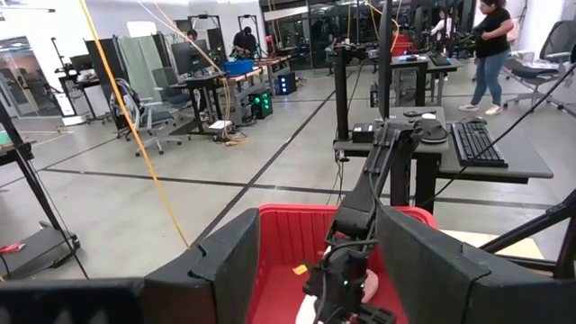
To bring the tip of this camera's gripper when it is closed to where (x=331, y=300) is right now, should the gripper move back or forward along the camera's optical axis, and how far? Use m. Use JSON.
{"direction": "forward", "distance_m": 0.351}

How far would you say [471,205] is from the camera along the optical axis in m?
2.404

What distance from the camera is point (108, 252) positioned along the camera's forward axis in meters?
2.351

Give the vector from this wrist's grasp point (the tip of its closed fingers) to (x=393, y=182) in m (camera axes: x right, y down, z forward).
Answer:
(0.243, 0.024, 0.603)

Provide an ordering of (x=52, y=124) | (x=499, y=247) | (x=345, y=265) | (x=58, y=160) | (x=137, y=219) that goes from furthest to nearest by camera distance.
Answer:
1. (x=52, y=124)
2. (x=58, y=160)
3. (x=137, y=219)
4. (x=499, y=247)
5. (x=345, y=265)

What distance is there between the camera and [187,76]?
4.372m

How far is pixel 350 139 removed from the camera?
1.314 metres

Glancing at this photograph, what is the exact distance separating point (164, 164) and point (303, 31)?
3885 millimetres

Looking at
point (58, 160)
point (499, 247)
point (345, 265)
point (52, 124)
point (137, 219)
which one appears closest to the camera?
point (345, 265)

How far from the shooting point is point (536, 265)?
0.733 m

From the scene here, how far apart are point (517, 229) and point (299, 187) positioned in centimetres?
233.7

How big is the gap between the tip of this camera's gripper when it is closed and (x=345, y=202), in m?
0.432

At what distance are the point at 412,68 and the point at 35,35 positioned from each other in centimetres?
640.1

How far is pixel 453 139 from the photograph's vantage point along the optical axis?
4.392ft

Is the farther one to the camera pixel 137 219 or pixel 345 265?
pixel 137 219

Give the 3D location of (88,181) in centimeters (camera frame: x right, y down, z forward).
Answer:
(-255.0, 20.9, 364.8)

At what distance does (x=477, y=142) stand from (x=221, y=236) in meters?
1.456

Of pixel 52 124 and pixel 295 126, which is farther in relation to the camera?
pixel 52 124

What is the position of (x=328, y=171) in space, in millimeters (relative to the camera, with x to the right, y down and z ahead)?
(412, 72, 3194)

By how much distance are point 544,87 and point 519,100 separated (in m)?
0.350

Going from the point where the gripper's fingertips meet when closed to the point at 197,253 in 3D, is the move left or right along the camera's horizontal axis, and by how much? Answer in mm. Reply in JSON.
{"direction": "left", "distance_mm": 32}

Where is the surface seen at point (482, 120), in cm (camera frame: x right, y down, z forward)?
(99.9, -23.2, 149.7)

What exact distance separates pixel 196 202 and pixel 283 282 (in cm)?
240.6

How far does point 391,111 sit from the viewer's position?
156.1 cm

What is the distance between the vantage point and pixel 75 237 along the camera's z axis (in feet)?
8.034

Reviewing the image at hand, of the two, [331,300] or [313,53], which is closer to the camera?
[331,300]

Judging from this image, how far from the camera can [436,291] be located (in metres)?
0.069
